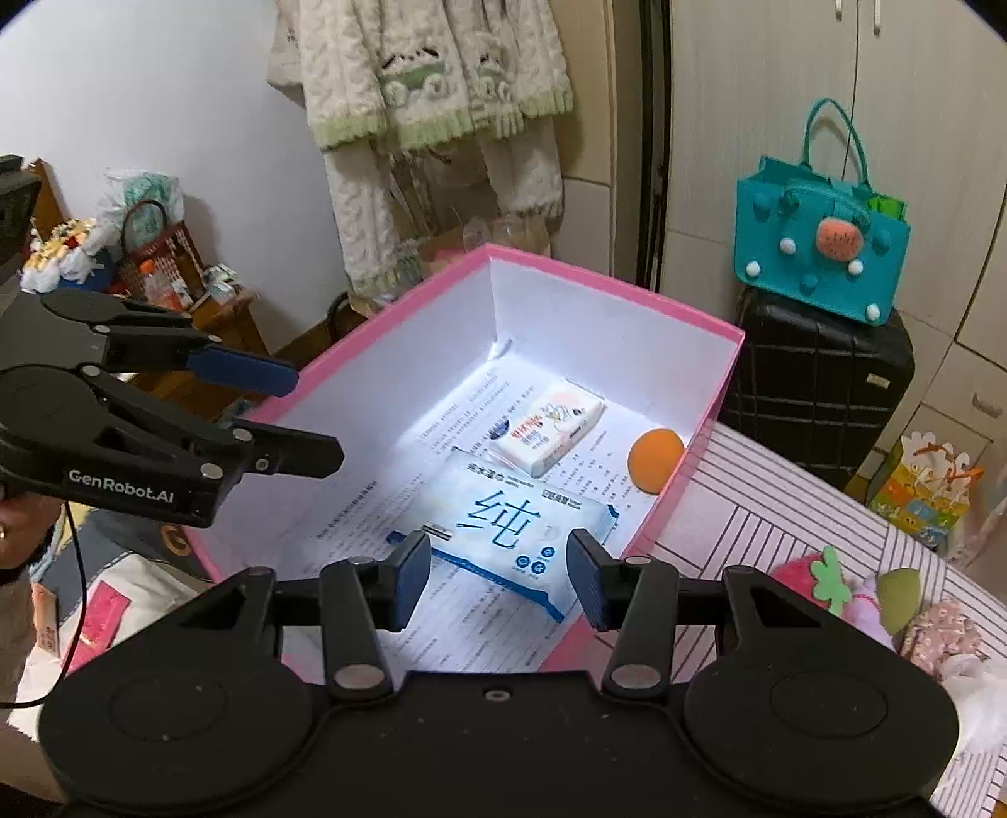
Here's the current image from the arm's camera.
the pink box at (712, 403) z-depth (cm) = 21.8
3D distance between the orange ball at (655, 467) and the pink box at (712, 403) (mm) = 83
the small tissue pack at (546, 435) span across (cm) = 4.3
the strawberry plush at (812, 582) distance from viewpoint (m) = 0.216
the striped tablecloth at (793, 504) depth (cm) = 29.1
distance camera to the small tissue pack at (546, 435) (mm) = 323
